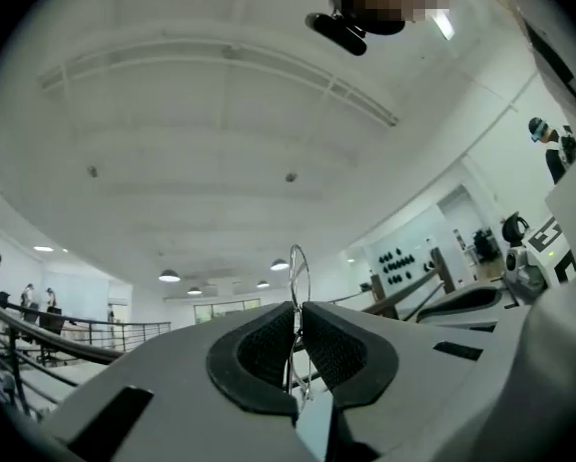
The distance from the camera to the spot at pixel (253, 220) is 4.0 metres.
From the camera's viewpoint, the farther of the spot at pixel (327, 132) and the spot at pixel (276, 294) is the spot at pixel (276, 294).
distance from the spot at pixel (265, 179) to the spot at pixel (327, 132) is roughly 1.5 metres
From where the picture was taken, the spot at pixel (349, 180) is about 3.1 metres away.
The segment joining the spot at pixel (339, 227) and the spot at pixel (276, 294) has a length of 4.7 metres.
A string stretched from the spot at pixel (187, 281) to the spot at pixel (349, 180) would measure 6.6 metres.
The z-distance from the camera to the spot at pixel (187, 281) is 5.2 metres.
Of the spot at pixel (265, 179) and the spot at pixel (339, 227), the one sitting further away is the spot at pixel (339, 227).
